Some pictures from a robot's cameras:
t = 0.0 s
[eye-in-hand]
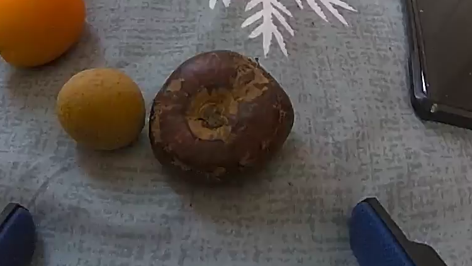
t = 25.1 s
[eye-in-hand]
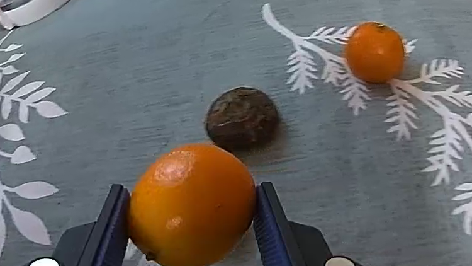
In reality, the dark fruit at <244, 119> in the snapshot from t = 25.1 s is 4.4 cm wide.
